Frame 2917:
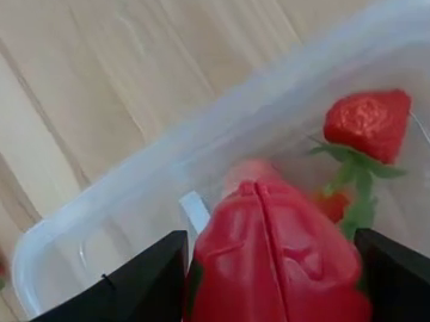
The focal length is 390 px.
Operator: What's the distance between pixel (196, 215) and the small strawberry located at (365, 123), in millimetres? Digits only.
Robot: 101
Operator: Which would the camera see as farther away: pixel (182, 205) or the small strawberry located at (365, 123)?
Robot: pixel (182, 205)
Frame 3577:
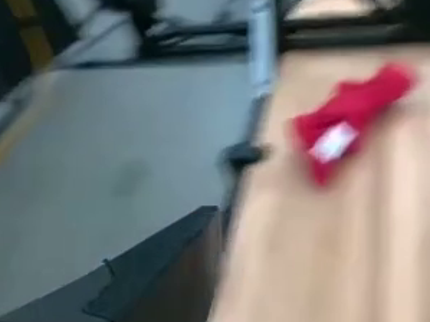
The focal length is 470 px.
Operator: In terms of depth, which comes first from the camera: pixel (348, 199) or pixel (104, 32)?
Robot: pixel (348, 199)
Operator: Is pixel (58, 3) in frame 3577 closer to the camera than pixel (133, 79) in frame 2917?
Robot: nope
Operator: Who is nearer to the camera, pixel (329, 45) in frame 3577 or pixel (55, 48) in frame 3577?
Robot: pixel (329, 45) in frame 3577
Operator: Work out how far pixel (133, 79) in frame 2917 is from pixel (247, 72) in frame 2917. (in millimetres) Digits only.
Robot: 62
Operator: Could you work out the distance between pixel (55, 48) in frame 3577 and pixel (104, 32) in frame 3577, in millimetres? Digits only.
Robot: 278
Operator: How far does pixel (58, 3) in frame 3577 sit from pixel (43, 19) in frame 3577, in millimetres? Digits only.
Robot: 115
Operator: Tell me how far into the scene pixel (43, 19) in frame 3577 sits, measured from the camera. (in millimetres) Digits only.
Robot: 2525
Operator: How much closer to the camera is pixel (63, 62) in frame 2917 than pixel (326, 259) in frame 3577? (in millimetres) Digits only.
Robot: 292
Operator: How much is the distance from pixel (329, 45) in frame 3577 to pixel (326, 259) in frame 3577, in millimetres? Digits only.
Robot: 390
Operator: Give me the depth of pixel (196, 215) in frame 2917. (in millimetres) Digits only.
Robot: 205
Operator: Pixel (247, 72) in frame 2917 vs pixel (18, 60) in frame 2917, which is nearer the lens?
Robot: pixel (247, 72) in frame 2917
